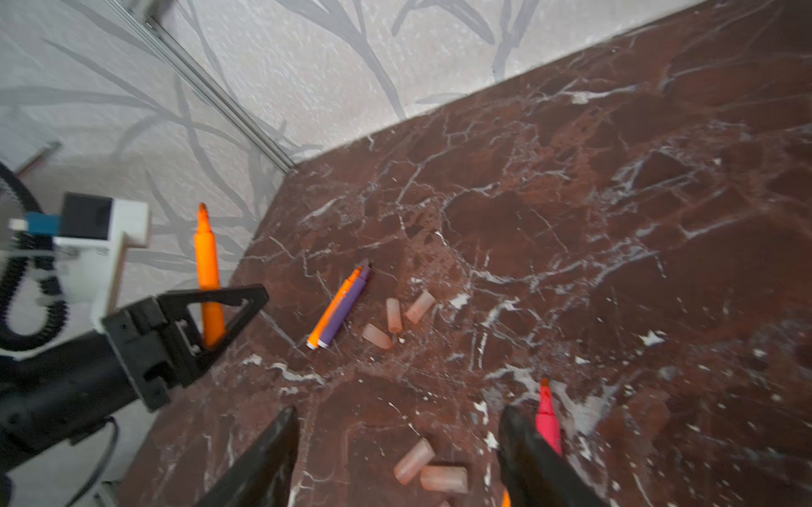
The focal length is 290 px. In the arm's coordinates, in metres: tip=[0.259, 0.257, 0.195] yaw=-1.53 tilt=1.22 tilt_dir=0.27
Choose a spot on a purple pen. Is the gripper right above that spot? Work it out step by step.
Purple pen: pixel (331, 330)
Spot straight below the gripper: (525, 465)
Gap right in the image ≈ -0.203 m
Gap up in the image ≈ 0.150 m
Image right, in the arm's axes = (cos(yaw), sin(yaw)) = (cos(-1.53), sin(-1.53)) = (0.041, -0.999)
Image up, in the arm's axes = (-sin(yaw), cos(yaw)) = (0.999, 0.041)
Move = gap right × image right + gap up × image up = -0.203 × (0.041, -0.999) + 0.150 × (0.999, 0.041) = (0.142, 0.209) m
New position = tip + move = (0.259, 0.257) + (0.142, 0.209) = (0.401, 0.466) m
Distance to move = √(0.142² + 0.209²) = 0.253 m
Lined up (within 0.02 m)? 0.253 ≥ 0.02, so no
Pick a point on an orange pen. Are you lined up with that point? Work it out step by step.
Orange pen: pixel (204, 238)
Spot straight below the gripper: (525, 465)
Gap right in the image ≈ -0.178 m
Gap up in the image ≈ 0.148 m
Image right, in the arm's axes = (cos(yaw), sin(yaw)) = (cos(-1.53), sin(-1.53)) = (0.041, -0.999)
Image up, in the arm's axes = (-sin(yaw), cos(yaw)) = (0.999, 0.041)
Move = gap right × image right + gap up × image up = -0.178 × (0.041, -0.999) + 0.148 × (0.999, 0.041) = (0.141, 0.184) m
New position = tip + move = (0.259, 0.257) + (0.141, 0.184) = (0.400, 0.441) m
Distance to move = √(0.141² + 0.184²) = 0.232 m
Lined up (within 0.02 m)? 0.232 ≥ 0.02, so no
